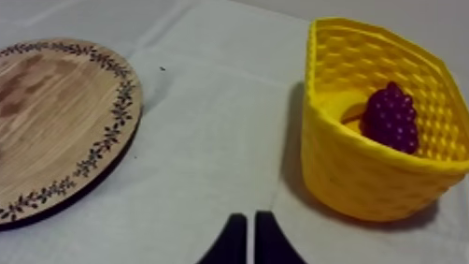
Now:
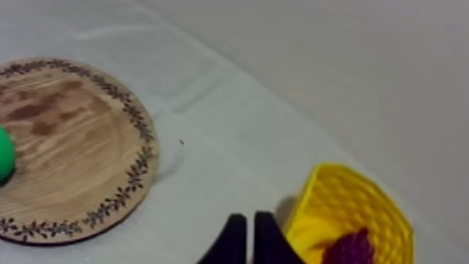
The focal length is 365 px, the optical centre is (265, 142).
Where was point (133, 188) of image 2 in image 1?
[121, 123]
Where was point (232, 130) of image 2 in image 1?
[212, 43]
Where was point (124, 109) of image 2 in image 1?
[91, 59]
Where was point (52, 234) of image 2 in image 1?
[43, 201]
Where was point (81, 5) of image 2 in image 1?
[22, 0]
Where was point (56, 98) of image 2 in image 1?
[19, 78]
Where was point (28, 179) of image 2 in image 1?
[6, 159]
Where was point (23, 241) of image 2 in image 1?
[12, 220]
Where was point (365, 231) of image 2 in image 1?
[394, 84]
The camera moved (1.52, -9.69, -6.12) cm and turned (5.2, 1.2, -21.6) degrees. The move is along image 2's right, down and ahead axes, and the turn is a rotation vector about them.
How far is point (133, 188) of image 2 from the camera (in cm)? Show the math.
In image 1: (121, 123)
Lens distortion: too large to triangulate
Depth: about 40.8 cm
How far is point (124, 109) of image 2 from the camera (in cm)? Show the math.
In image 1: (91, 59)
Lens distortion: too large to triangulate
Depth: about 48.4 cm
